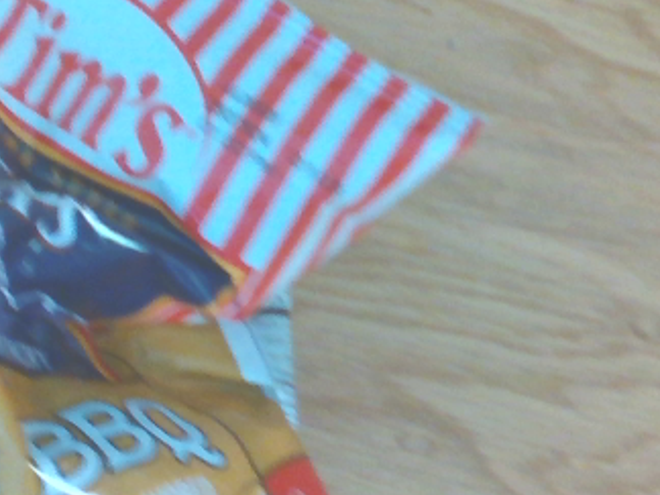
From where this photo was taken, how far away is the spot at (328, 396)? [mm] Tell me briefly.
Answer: About 271 mm from the camera.
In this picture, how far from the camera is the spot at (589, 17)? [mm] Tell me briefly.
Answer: Roughly 291 mm.
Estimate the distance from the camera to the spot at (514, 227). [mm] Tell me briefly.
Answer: 282 mm, roughly.
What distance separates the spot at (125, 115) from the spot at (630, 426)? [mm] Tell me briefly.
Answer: About 132 mm apart.
